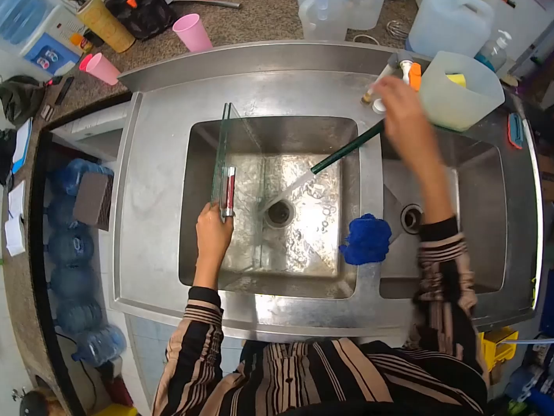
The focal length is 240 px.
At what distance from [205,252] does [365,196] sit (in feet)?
1.23

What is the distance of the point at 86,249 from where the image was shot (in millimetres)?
1314

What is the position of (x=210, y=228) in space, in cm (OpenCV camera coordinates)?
(-12.0, 3.6, 42.1)

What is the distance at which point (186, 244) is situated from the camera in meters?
0.60

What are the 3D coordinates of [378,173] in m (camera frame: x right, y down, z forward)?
(0.246, -0.086, 0.546)

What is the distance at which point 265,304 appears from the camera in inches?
21.31

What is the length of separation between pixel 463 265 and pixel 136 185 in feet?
2.61

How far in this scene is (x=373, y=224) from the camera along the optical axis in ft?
1.68

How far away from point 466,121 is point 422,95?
14.3 cm

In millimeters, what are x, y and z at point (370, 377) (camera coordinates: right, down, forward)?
(118, 203, 224)

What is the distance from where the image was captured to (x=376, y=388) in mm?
201

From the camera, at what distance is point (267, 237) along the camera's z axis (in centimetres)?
86.6

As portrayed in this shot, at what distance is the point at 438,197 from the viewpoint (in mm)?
283

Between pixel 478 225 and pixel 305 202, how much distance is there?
72.7cm

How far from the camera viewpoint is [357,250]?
526 millimetres

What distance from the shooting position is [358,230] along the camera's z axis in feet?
1.71

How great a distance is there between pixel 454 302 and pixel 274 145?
737 mm
